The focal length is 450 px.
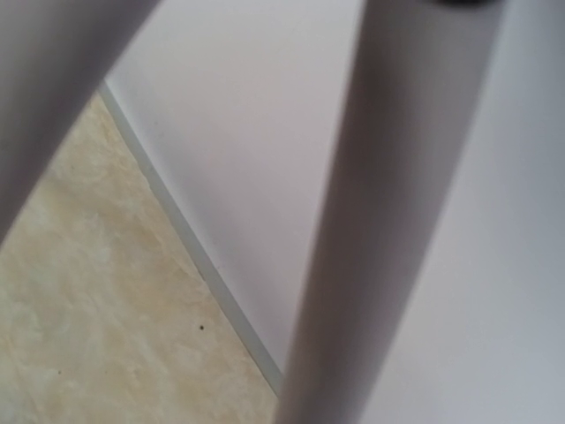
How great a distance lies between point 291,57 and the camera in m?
0.335

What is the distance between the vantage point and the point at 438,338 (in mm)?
306

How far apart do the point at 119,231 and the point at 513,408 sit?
0.310 metres

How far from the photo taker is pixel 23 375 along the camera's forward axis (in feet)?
0.682

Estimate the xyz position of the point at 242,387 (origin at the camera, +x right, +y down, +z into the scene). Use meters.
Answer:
(-0.026, 0.125, 0.310)

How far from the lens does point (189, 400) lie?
0.895 feet

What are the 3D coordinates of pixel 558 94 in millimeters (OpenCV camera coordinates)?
(164, -69, 234)

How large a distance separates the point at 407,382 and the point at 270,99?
0.794 ft

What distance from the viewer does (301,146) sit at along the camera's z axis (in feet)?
1.118

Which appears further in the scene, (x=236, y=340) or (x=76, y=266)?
(x=236, y=340)

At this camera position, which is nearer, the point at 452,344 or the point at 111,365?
the point at 111,365

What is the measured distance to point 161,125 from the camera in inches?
15.99

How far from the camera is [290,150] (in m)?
0.346

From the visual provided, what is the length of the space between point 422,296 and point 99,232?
0.229 meters

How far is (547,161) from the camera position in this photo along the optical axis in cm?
25.2

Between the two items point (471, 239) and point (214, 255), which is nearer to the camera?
point (471, 239)

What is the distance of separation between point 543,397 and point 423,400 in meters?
0.088
